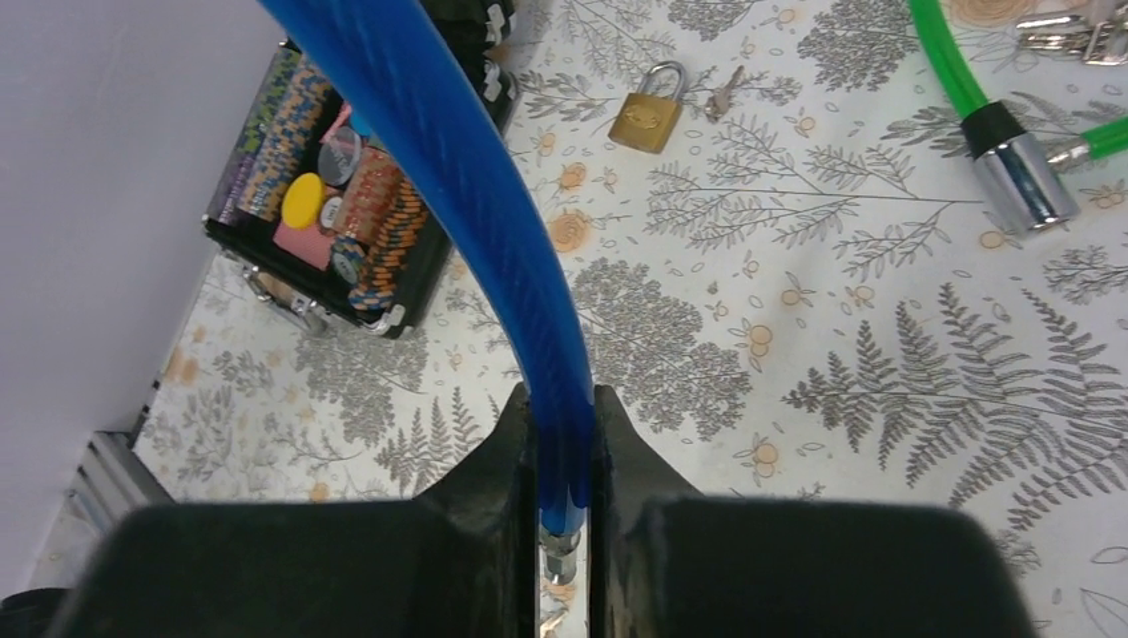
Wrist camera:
**longest dimension the brass padlock near (x=648, y=113)
A) 16 cm B) 26 cm C) 10 cm D) 6 cm**
D

**Is the green tube near (x=957, y=80) nearer to the camera than the brass padlock near (x=648, y=113), or the other way round?
A) the brass padlock B) the green tube**
B

